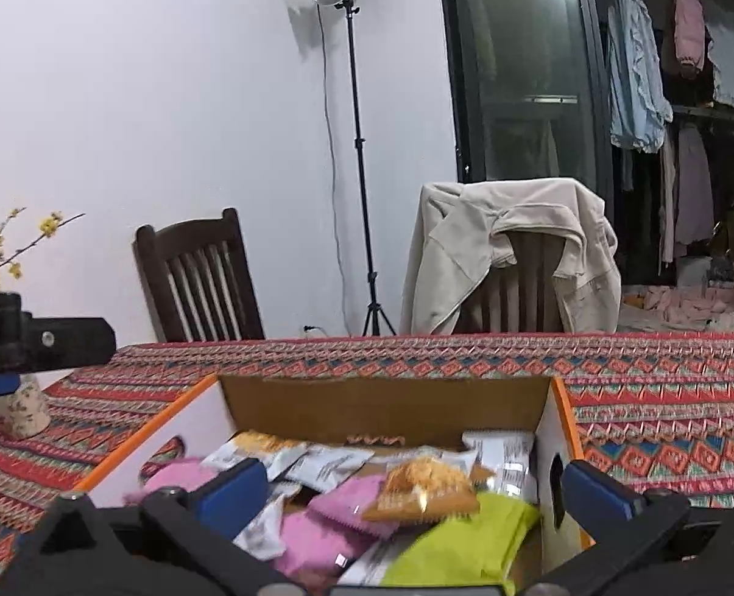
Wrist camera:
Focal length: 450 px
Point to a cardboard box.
(385, 407)
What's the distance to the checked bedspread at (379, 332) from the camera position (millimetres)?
I can't find the checked bedspread in this picture.
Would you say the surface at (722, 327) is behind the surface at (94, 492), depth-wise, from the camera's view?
yes
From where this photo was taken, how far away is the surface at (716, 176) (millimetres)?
The camera is 2666 mm from the surface at (716, 176).
